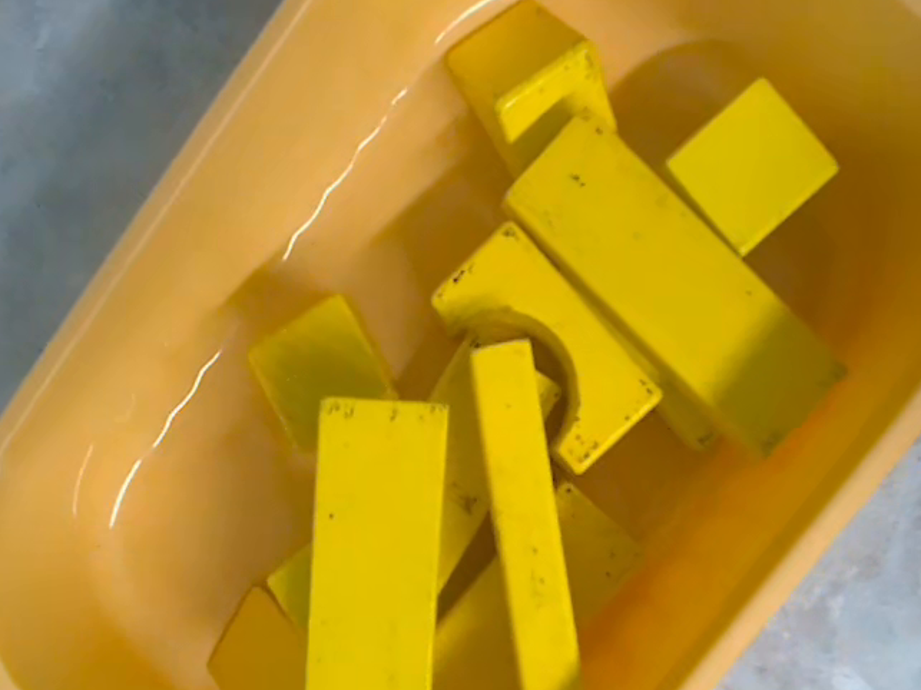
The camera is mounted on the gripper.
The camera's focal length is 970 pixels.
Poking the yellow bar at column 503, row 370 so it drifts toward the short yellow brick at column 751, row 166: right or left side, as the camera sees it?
Left.
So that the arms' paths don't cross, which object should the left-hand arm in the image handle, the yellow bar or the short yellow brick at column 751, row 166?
The yellow bar.
